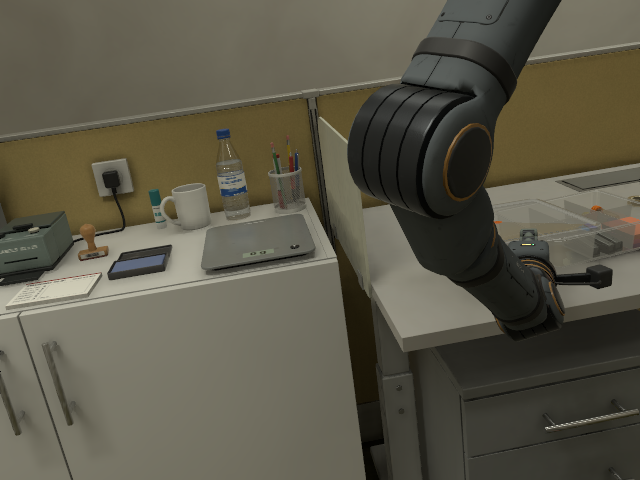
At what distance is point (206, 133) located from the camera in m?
1.464

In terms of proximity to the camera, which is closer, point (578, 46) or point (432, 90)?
point (432, 90)

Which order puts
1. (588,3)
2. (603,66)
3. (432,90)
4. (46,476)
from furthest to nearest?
(588,3) → (603,66) → (46,476) → (432,90)

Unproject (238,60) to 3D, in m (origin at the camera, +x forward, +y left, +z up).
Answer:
(2.113, 0.293, 0.645)

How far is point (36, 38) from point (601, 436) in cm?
203.6

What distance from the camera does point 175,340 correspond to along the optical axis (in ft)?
3.596

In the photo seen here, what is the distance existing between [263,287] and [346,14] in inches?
54.27

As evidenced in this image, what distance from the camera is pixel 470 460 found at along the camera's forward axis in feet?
3.432

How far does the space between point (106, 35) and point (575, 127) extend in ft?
5.074

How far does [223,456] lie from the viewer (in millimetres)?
1189

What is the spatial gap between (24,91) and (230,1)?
784 millimetres

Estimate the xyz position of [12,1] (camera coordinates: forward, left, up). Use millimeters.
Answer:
(1960, 1025, 795)

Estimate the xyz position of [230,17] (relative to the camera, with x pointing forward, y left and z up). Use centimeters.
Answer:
(206.5, 31.4, 78.1)

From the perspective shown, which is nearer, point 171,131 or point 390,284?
point 390,284

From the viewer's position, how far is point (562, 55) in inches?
59.80

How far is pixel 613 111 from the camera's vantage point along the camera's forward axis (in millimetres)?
1589

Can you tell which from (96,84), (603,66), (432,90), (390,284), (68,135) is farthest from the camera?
(96,84)

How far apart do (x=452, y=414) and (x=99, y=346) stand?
2.174 ft

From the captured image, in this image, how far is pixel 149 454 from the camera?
116.4cm

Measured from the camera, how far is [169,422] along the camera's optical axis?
3.767 feet

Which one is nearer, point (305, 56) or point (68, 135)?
point (68, 135)

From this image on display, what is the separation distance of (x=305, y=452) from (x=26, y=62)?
5.406 feet

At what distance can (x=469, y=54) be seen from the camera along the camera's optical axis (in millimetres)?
424
